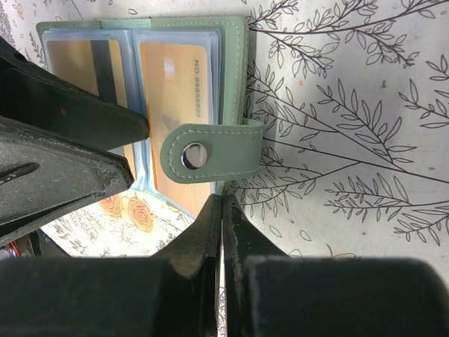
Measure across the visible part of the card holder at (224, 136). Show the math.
True size ≈ 9.9 cm
Edges: (147, 19), (154, 194)
Apparent size = √((154 - 147)² + (194 - 19)²) = 175 px
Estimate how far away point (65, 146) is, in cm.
12.6
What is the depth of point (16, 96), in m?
0.17
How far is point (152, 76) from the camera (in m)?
0.16
